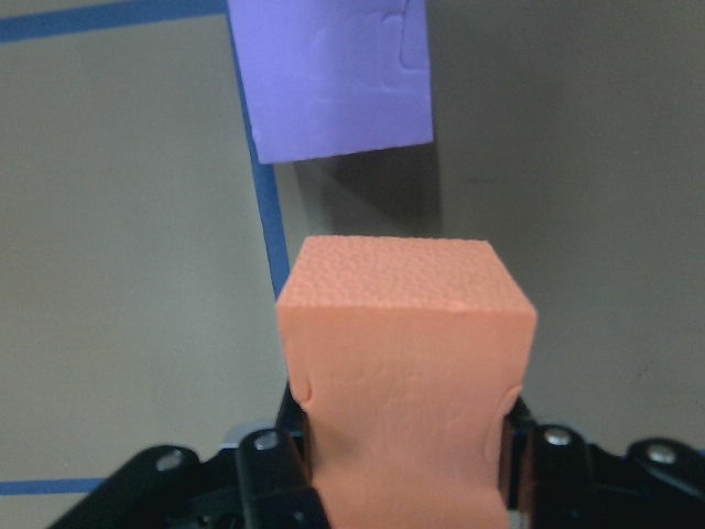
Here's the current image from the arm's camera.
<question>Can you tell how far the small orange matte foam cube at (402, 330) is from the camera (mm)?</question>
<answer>119 millimetres</answer>
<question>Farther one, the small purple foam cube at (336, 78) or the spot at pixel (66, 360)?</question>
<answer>the spot at pixel (66, 360)</answer>
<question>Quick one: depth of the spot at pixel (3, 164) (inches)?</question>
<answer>9.5 inches</answer>
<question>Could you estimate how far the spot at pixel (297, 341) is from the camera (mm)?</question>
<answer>121 millimetres</answer>
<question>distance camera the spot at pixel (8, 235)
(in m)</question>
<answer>0.252 metres</answer>
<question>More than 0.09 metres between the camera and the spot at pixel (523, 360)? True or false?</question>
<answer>true</answer>
